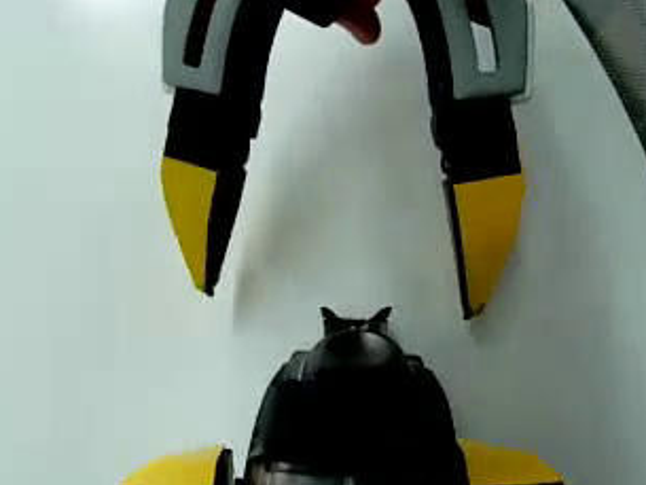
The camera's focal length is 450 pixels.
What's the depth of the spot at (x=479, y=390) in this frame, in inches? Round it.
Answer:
6in
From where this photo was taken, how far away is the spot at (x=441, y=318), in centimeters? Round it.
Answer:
17cm
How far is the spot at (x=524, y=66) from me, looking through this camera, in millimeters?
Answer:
110mm
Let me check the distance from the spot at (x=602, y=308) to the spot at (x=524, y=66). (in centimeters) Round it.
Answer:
12cm
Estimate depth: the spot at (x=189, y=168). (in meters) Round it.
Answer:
0.14m
